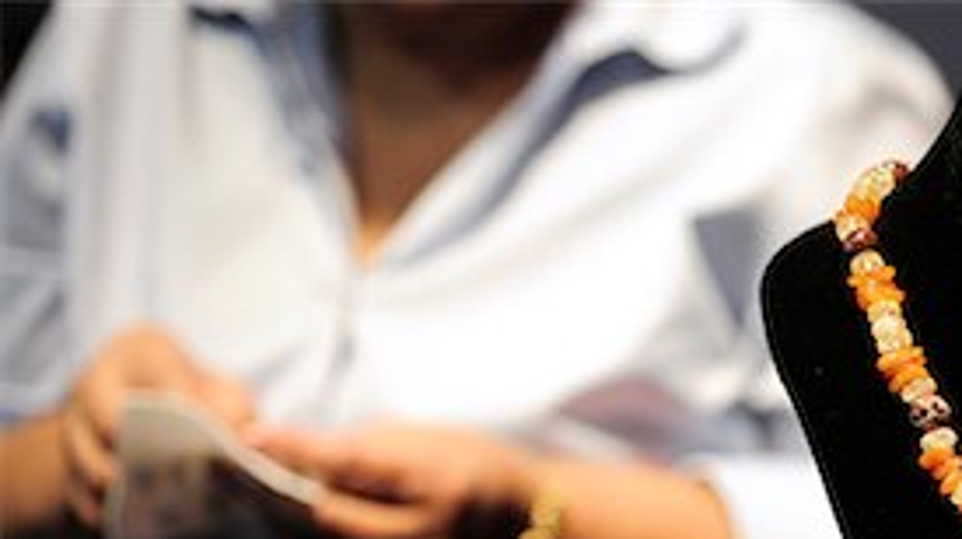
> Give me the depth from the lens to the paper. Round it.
Depth: 1.3 m.
